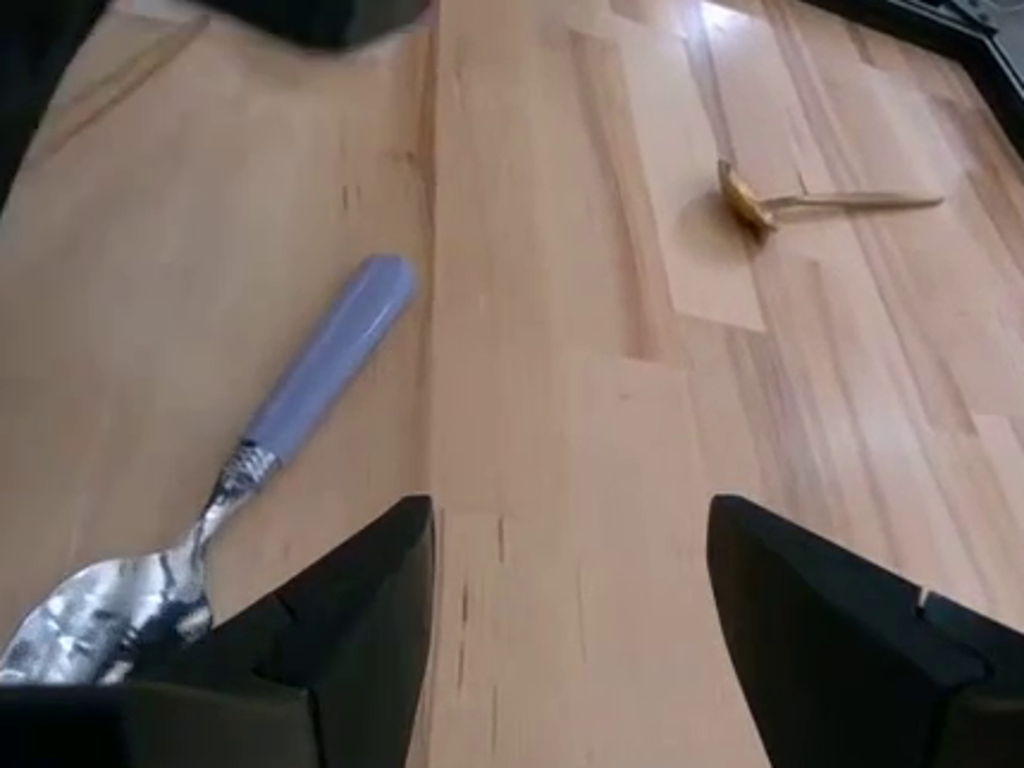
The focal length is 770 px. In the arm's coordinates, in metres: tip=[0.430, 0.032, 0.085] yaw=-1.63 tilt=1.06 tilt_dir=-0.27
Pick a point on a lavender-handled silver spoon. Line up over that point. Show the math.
Lavender-handled silver spoon: at (125, 609)
Going straight down, the gripper lands at: (418, 703)
Error right in the image ≈ -0.067 m
Error up in the image ≈ 0.010 m
Image right, in the arm's axes = (cos(yaw), sin(yaw)) = (cos(-1.63), sin(-1.63)) = (-0.059, -0.998)
Image up, in the arm's axes = (-sin(yaw), cos(yaw)) = (0.998, -0.059)
Move = error right × image right + error up × image up = -0.067 × (-0.059, -0.998) + 0.010 × (0.998, -0.059) = (0.014, 0.066) m
Goal = tip + move = (0.430, 0.032) + (0.014, 0.066) = (0.444, 0.098) m
Length of the move = √(0.014² + 0.066²) = 0.067 m
Already lined up (within 0.02 m)? 0.067 ≥ 0.02, so no
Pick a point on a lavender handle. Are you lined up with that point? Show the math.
Lavender handle: at (380, 289)
Going straight down, the gripper lands at: (418, 703)
Error right in the image ≈ -0.024 m
Error up in the image ≈ 0.119 m
Image right, in the arm's axes = (cos(yaw), sin(yaw)) = (cos(-1.63), sin(-1.63)) = (-0.059, -0.998)
Image up, in the arm's axes = (-sin(yaw), cos(yaw)) = (0.998, -0.059)
Move = error right × image right + error up × image up = -0.024 × (-0.059, -0.998) + 0.119 × (0.998, -0.059) = (0.120, 0.017) m
Goal = tip + move = (0.430, 0.032) + (0.120, 0.017) = (0.550, 0.049) m
Length of the move = √(0.120² + 0.017²) = 0.121 m
Lined up (within 0.02 m)? 0.121 ≥ 0.02, so no
